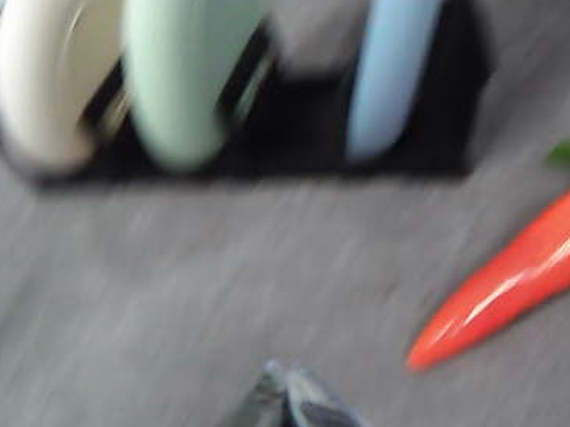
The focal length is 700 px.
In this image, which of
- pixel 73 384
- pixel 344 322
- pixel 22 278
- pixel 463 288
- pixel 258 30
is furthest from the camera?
pixel 22 278

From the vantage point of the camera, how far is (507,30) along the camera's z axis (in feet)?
1.79

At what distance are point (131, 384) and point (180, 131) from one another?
0.17 meters

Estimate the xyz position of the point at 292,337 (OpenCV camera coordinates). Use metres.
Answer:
(0.005, 0.077, 0.428)

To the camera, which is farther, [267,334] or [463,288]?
[267,334]

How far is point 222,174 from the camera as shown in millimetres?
547

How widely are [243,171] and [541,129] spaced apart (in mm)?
214

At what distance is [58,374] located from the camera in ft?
1.59

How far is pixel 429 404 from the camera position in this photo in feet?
1.20

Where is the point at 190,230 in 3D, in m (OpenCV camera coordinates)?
(-0.072, 0.013, 0.534)

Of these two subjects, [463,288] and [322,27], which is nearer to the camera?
[463,288]

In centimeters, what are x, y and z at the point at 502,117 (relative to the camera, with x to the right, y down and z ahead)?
(14.9, -6.6, 48.6)

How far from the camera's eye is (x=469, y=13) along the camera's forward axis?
18.56 inches

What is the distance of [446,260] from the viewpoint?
16.70 inches

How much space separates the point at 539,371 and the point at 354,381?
0.10 m

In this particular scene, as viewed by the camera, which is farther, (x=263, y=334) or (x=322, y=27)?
(x=322, y=27)

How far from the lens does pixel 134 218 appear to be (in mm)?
571

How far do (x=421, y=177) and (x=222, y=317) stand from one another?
0.534ft

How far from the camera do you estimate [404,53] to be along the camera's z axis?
0.37 metres

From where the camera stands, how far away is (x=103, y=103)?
578mm

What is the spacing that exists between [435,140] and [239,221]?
0.16 metres

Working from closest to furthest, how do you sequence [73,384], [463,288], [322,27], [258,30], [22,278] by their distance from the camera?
1. [463,288]
2. [73,384]
3. [258,30]
4. [22,278]
5. [322,27]

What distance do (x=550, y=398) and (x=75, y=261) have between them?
1.231 feet
